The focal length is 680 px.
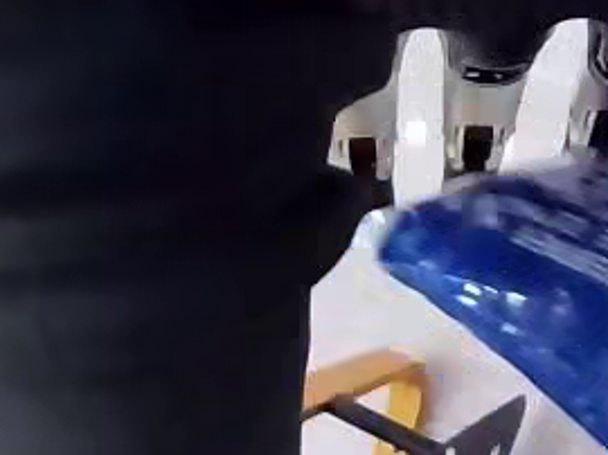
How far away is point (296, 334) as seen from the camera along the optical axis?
6.9 centimetres

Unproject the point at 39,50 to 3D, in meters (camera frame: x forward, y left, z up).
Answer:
(0.046, 0.016, 0.010)

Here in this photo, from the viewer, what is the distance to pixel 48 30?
45 mm

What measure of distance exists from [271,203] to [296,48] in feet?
0.04

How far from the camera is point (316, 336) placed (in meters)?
0.25

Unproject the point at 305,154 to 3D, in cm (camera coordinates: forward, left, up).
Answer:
(5.9, 0.0, 0.6)

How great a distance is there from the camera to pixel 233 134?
0.173ft

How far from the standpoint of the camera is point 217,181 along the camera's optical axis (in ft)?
0.18

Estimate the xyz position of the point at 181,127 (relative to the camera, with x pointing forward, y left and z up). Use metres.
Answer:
(0.051, 0.008, 0.007)

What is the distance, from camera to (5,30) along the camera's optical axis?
4.5 cm

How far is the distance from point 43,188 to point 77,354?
16mm

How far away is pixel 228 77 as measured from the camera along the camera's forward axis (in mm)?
50

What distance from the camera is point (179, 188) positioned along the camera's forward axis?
0.174 ft

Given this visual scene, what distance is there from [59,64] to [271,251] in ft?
0.07

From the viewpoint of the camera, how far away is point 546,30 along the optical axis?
7.6 cm
